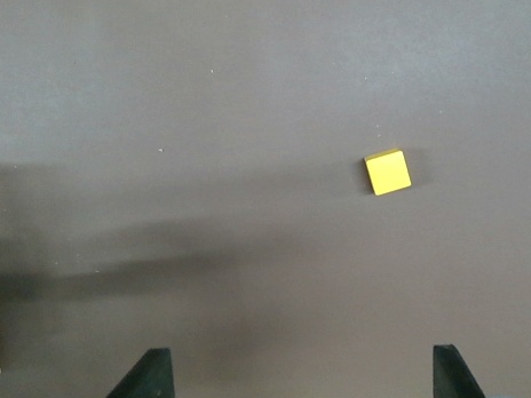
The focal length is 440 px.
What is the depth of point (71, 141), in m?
0.634
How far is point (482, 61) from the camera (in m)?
0.604
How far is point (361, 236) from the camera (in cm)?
65.5
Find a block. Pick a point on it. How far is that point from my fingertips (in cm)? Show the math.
Where the fingertips would meet: at (303, 353), depth ~ 16.4 cm
Block: at (387, 172), depth ~ 59.5 cm
Forward = object depth - fingertip depth = 59.5 - 16.4 = 43.1 cm
Right of the fingertips ~ 8.4 cm
Down from the fingertips ~ -8.8 cm
Straight-line distance = sqrt(forward**2 + right**2 + down**2) = sqrt(43.1**2 + 8.4**2 + (-8.8)**2) = 44.8 cm
